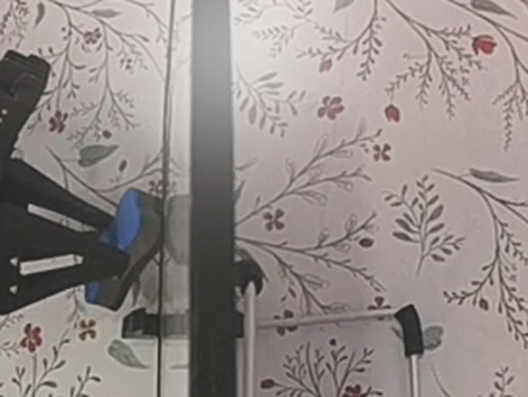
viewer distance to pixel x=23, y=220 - 326 millimeters
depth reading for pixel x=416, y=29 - 408 millimeters
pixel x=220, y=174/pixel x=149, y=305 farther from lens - pixel x=149, y=305
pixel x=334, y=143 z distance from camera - 398 millimeters
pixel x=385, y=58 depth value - 407 millimeters
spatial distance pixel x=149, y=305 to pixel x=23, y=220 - 106 millimeters
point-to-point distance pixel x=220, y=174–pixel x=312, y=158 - 315 millimeters
